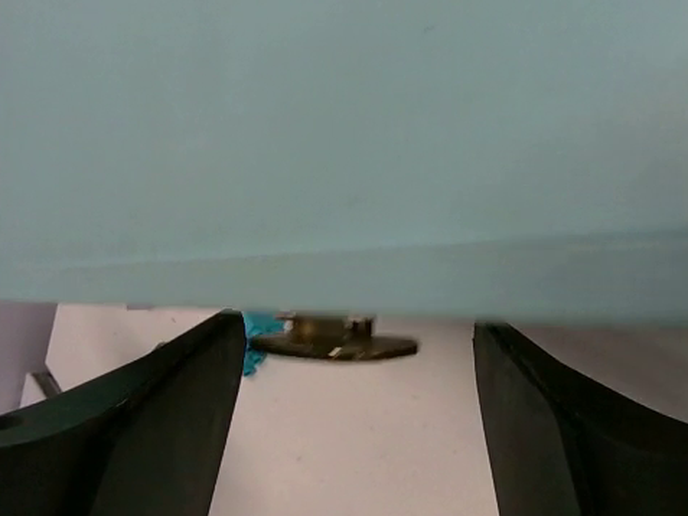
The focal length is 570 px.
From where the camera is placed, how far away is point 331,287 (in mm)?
79

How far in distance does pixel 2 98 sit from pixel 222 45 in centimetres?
10.7

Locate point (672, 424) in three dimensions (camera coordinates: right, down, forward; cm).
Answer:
(4.5, 2.3, 7.4)

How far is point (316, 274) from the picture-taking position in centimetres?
8.1

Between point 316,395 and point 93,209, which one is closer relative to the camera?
point 93,209

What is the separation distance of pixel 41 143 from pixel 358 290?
11.6 centimetres

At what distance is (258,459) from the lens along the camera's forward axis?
456mm

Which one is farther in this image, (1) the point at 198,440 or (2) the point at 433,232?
(1) the point at 198,440

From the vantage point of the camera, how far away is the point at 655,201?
0.05 meters

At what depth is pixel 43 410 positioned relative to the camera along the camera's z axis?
0.282 feet

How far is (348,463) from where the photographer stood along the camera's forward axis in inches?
15.31

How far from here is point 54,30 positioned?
14.7cm

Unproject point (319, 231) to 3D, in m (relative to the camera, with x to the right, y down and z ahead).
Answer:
(-0.003, -0.004, 0.081)

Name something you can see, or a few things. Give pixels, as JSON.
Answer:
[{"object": "tan knob", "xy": [333, 337]}]

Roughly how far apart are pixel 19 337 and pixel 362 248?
0.82m

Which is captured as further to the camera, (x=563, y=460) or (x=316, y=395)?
(x=316, y=395)

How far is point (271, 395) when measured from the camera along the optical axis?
1.465 ft

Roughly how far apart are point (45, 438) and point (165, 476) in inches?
1.35
